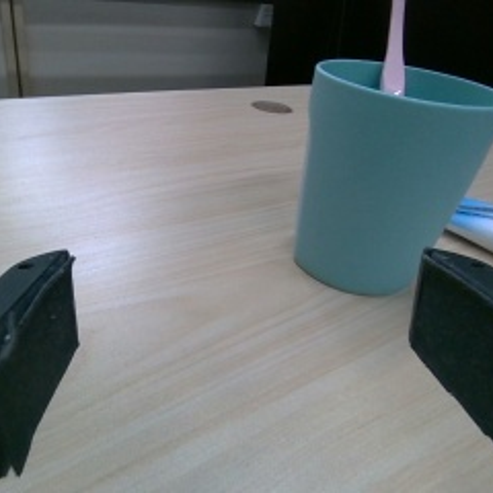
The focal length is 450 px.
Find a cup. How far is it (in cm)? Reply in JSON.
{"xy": [395, 175], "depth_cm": 18.9}
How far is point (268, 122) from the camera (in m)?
0.467
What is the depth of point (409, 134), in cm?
17.7
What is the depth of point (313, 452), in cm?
15.2
